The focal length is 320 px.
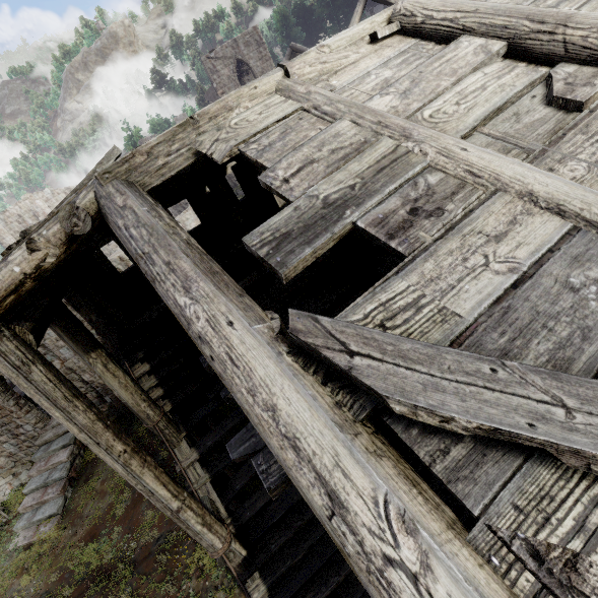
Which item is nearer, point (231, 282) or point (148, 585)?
point (231, 282)

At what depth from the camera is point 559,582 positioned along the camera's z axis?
4.47 ft

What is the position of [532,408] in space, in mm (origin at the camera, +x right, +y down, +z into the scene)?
(1148, 541, 1613)

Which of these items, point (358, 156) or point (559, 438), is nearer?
point (559, 438)

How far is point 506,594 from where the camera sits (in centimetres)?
134

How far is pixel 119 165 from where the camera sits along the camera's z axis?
357 centimetres

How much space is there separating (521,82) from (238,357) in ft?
12.9

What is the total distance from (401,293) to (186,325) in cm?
166

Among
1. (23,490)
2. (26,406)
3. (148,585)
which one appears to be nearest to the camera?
(148,585)

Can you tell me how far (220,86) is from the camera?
3133 centimetres

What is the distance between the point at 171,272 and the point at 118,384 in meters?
4.92

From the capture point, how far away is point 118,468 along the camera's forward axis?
15.0 feet

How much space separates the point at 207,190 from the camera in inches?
412

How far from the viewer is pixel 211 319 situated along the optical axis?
235cm

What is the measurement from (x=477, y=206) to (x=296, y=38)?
68.7 meters

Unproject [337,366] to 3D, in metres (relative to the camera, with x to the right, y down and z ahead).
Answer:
(0.22, 0.38, 1.84)

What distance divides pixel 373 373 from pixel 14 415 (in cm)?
2227

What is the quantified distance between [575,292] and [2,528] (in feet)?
75.6

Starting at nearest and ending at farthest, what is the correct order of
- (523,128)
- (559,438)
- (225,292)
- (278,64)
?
(559,438)
(225,292)
(523,128)
(278,64)

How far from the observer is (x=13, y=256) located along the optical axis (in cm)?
353

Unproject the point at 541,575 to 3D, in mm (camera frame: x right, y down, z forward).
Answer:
(1032, 1176, 1385)

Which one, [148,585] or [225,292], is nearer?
[225,292]

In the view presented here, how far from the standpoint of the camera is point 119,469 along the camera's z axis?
180 inches
